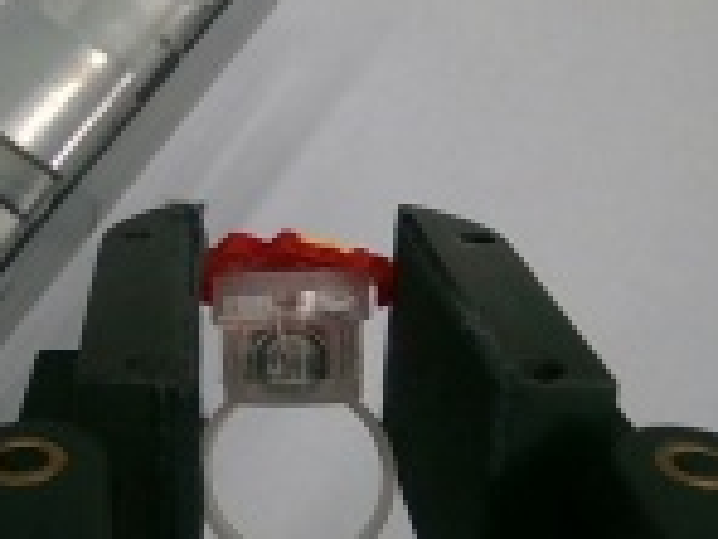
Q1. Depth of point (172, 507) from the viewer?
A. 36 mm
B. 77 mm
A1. B.

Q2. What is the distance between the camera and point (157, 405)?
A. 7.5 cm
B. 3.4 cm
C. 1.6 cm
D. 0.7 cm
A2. A.

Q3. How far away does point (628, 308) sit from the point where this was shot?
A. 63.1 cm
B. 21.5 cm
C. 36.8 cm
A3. B.

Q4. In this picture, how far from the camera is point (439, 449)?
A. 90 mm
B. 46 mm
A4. A.

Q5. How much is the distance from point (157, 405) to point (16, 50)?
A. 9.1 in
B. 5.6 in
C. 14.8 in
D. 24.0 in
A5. B.

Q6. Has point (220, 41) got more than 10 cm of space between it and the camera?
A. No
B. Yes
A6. B.

